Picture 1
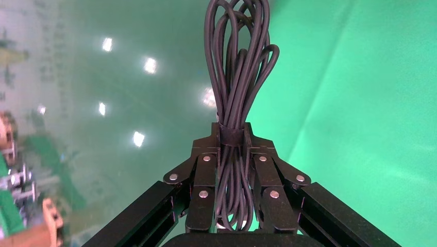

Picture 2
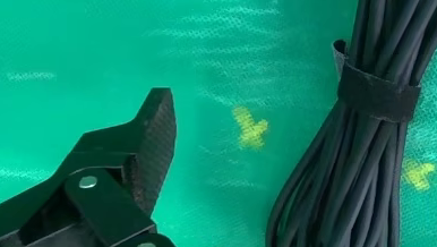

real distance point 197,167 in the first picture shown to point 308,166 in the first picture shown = 285 millimetres
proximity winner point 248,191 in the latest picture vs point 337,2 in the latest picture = Point 337,2 in the latest picture
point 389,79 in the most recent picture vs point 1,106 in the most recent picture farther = Point 1,106 in the most recent picture
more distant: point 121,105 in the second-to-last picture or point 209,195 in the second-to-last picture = Point 121,105 in the second-to-last picture
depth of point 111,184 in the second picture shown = 114 millimetres
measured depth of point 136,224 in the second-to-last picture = 81 millimetres
